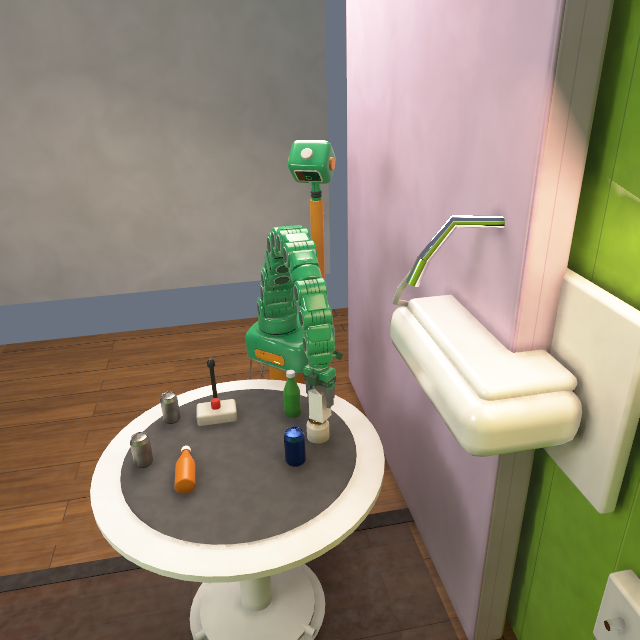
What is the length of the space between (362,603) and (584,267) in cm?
152.8

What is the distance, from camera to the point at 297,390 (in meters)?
1.988

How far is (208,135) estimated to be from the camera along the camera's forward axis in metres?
4.604

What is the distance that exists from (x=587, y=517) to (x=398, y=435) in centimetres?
116.3

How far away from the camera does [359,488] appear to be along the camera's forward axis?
1701 mm

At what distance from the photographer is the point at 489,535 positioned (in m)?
1.788

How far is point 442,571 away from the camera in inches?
87.98

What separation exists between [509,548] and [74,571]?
174.3 centimetres

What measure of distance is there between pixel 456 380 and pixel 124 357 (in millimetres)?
3083

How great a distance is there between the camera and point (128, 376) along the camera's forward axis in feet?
12.346

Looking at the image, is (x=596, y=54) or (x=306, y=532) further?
(x=306, y=532)

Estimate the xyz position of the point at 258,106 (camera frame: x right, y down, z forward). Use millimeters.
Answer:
(-499, -1731, 4582)

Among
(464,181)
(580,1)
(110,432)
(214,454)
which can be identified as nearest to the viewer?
(580,1)

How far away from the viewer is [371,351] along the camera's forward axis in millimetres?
2983

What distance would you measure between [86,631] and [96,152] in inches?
140.60

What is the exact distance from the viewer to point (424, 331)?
168.8cm

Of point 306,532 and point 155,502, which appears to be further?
point 155,502

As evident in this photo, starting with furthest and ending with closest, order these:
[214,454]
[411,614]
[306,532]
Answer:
[411,614] → [214,454] → [306,532]

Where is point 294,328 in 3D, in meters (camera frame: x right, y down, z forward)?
(-0.108, 0.036, 2.385)

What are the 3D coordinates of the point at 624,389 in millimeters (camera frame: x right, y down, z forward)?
(670, 153, 1243)

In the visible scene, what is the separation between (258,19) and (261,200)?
139.2 centimetres

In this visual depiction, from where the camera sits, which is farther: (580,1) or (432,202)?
(432,202)

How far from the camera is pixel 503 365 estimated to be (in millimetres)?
1438
